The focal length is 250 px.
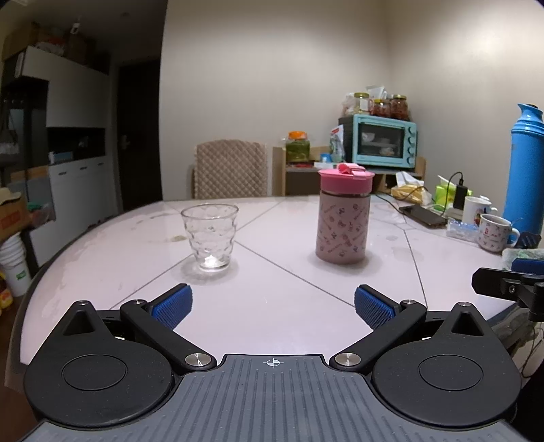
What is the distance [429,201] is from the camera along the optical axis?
2.561ft

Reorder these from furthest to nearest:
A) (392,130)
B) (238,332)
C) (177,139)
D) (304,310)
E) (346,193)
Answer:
(177,139) → (392,130) → (346,193) → (304,310) → (238,332)

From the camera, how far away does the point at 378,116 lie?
1304 millimetres

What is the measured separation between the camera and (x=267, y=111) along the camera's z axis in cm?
145.5

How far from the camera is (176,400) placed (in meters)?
0.044

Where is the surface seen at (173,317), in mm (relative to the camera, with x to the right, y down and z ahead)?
(-50, 47, 115)

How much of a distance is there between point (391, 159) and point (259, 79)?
3.059 ft

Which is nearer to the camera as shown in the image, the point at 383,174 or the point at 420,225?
the point at 420,225

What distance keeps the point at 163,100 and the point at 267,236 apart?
4.422 feet

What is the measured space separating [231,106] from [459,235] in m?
1.384

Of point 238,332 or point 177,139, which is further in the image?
point 177,139

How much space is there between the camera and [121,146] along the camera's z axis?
2690 millimetres

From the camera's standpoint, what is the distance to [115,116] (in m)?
2.529

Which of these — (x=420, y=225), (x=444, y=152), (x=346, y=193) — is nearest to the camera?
(x=346, y=193)

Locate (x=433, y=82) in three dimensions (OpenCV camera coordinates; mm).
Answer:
(918, -803, 1074)

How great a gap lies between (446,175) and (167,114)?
1668mm

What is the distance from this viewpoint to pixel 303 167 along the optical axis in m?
1.270

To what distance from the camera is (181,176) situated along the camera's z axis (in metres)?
1.526

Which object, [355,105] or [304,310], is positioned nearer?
[304,310]

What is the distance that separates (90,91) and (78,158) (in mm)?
782

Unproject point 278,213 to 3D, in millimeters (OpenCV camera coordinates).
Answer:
(15, -25, 664)

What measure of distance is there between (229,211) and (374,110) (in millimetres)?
1296

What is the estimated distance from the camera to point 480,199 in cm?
52.0
